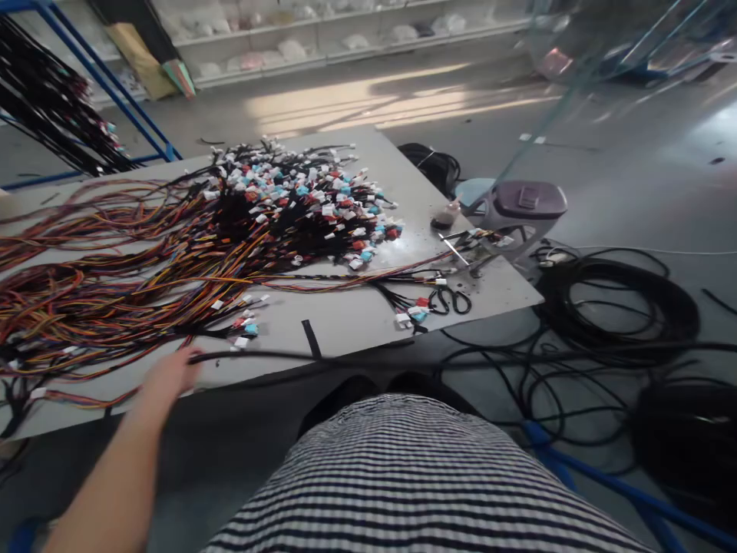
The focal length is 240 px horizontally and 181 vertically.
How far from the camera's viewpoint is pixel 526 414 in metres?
1.265

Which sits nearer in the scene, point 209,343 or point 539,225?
point 209,343

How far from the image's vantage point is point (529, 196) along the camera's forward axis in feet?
4.184

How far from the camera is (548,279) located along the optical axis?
162.0cm

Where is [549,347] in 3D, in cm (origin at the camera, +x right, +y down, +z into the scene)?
(92.9, 49.5, 144.1)

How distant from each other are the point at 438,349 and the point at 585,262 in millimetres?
1110

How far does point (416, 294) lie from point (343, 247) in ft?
0.896

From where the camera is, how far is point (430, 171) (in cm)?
173.9

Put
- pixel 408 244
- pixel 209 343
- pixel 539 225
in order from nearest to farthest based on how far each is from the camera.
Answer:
pixel 209 343
pixel 408 244
pixel 539 225

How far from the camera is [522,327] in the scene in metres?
1.477

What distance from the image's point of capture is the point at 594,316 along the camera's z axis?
1.539 metres

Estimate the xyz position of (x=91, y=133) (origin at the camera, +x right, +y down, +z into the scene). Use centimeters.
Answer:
(-146.7, -100.9, 107.0)

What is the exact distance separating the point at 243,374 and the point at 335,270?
1.418 feet

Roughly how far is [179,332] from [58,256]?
557mm

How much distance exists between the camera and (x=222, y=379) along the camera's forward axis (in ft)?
1.837

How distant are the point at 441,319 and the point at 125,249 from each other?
0.999 m

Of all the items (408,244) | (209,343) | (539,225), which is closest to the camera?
(209,343)

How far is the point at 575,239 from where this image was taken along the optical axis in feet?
5.919

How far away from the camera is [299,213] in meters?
0.679

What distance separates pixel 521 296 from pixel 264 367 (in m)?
0.707

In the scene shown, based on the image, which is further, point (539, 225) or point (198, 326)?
point (539, 225)

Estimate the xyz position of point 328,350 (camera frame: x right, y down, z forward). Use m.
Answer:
(-0.104, 0.246, 0.595)
